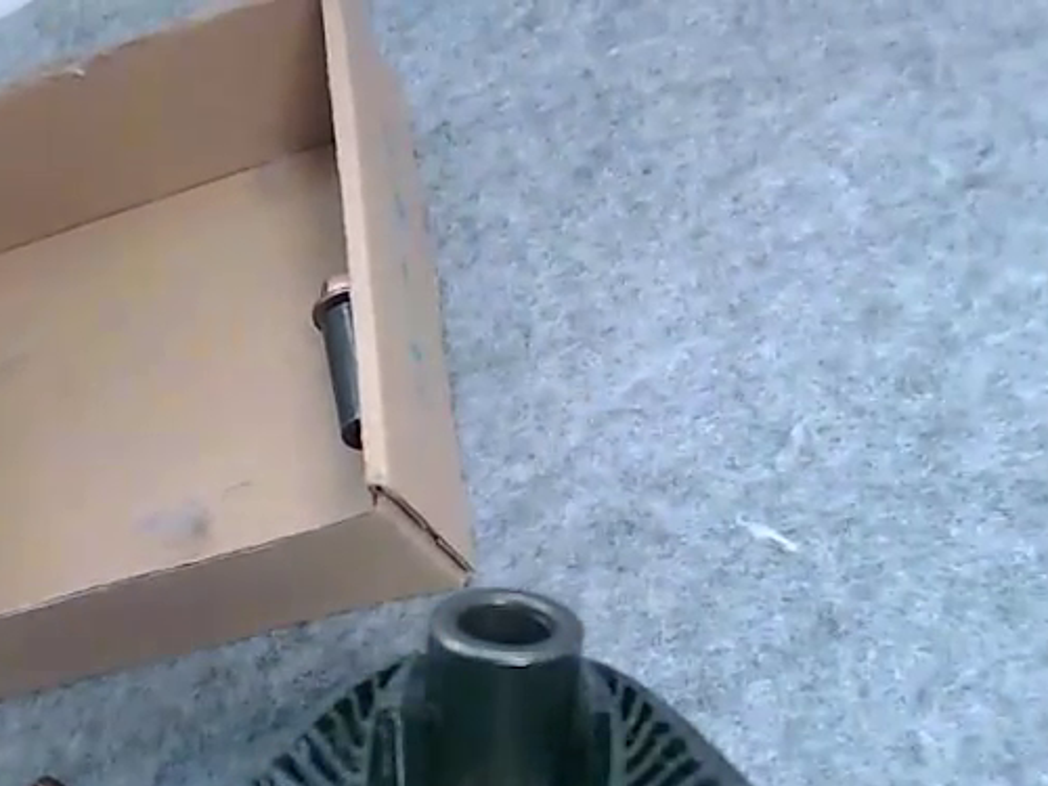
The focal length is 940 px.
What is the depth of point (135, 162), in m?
0.279
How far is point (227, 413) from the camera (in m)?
0.256
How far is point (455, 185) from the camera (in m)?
0.268
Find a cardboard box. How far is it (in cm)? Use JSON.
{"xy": [110, 481], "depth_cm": 25.7}
